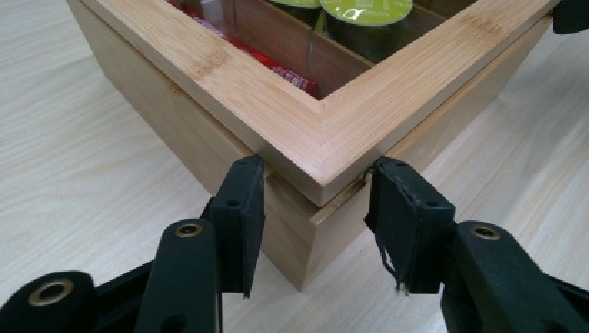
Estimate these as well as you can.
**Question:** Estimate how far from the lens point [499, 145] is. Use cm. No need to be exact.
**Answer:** 22 cm

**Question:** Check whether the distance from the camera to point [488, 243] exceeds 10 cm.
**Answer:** No

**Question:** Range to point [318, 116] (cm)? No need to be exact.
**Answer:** 9 cm

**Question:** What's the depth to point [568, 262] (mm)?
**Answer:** 171 mm

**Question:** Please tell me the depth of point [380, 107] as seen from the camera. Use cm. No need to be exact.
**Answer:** 10 cm

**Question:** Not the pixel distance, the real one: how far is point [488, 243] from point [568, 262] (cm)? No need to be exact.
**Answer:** 16 cm

